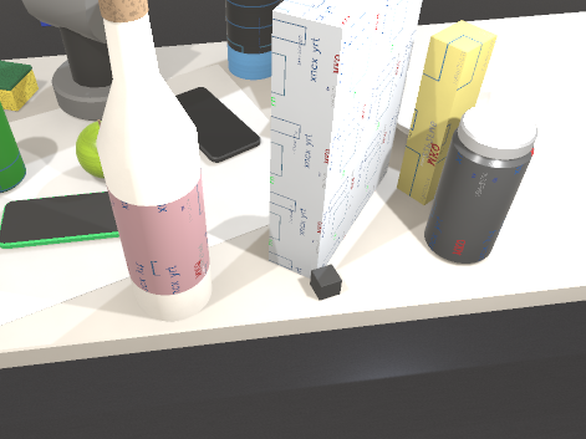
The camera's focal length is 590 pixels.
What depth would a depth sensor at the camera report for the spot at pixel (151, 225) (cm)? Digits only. 45.6
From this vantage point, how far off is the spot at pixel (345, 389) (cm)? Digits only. 130.2
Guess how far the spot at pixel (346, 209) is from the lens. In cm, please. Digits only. 59.6
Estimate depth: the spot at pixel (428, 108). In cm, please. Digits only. 60.3
